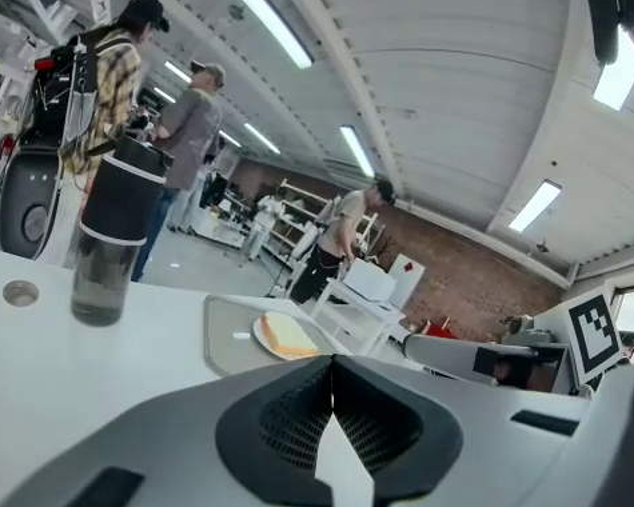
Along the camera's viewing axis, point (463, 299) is 3.15 meters out.
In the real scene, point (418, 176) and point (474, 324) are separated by 2.93 meters, point to point.
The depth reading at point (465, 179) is 2.54 meters.
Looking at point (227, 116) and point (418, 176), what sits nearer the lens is point (418, 176).
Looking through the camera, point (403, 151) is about 2.88 meters away.
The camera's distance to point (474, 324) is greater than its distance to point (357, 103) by 0.77 meters.
